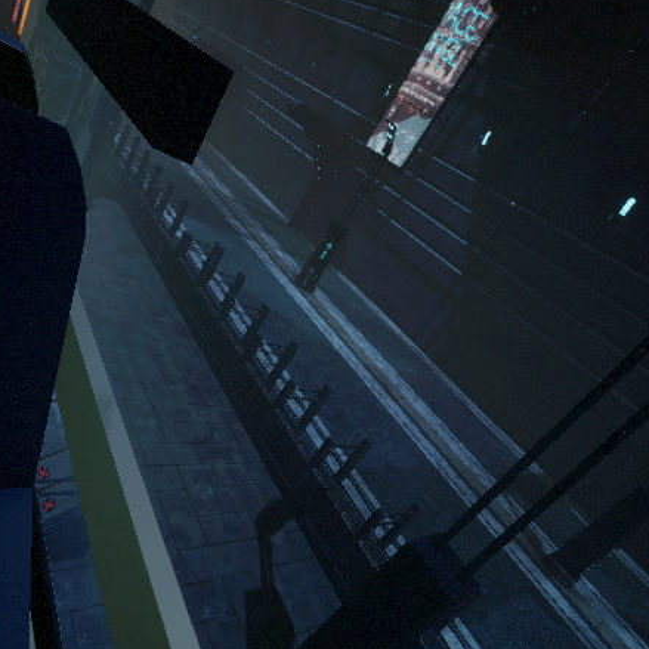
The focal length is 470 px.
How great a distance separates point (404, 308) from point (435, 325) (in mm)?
1634

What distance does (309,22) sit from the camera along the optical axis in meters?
26.6

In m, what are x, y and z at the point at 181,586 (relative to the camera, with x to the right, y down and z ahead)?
(-1.54, 2.82, 4.79)

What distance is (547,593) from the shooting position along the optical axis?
885 cm

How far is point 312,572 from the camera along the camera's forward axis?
19.7 ft

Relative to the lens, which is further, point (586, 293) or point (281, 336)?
point (586, 293)

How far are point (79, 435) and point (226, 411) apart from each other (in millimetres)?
6768

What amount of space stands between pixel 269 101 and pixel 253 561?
90.2 ft

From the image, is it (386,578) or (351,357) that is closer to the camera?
(386,578)

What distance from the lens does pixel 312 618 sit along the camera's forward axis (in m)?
5.40

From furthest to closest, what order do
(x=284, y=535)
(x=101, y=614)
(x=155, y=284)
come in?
(x=155, y=284), (x=284, y=535), (x=101, y=614)

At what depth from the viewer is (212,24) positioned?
35176 millimetres

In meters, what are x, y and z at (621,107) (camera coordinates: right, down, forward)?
(8.72, -6.33, 15.10)

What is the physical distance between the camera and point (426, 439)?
11.7 m

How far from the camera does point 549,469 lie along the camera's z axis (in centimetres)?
1454

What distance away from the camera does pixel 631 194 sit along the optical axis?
14.4m

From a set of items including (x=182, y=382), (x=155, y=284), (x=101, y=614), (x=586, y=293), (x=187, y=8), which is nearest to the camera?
(x=101, y=614)

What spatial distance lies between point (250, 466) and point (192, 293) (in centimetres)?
416

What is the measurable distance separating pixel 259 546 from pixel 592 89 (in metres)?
16.8

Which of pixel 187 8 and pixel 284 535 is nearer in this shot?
pixel 284 535

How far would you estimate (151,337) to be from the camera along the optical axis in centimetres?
848

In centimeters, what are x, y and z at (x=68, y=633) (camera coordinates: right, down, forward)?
(-225, 272, 383)

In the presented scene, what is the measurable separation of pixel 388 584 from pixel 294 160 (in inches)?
961
